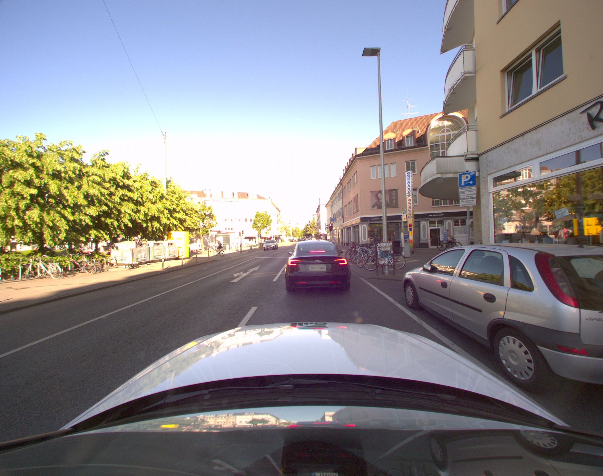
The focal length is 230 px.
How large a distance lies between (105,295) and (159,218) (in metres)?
11.8

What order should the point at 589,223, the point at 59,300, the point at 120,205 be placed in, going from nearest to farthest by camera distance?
1. the point at 589,223
2. the point at 59,300
3. the point at 120,205

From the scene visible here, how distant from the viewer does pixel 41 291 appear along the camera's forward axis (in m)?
7.81

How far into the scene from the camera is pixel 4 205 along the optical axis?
910 centimetres

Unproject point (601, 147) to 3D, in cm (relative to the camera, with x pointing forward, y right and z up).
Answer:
(506, 663, 197)

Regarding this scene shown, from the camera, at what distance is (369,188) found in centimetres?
2700

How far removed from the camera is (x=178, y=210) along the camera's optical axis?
802 inches

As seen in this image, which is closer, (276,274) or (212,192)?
(276,274)

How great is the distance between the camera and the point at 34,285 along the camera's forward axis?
354 inches

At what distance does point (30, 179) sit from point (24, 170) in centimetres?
88

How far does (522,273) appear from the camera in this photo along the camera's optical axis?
7.68 feet

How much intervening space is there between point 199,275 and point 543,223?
12.8m

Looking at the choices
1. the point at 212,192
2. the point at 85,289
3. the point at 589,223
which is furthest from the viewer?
the point at 212,192

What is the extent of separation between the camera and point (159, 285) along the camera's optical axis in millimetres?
8578

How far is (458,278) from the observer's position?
10.6 ft

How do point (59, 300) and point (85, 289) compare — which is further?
point (85, 289)

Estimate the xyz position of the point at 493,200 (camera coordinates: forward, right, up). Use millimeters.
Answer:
(8044, 6676, 1259)

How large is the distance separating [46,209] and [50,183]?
1.59 metres

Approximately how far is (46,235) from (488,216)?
2082 cm

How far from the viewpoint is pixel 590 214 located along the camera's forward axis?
18.4ft

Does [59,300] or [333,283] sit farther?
[59,300]

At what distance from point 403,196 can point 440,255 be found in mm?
23968

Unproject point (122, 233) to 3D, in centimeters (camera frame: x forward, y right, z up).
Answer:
(1484, -1208, 17)
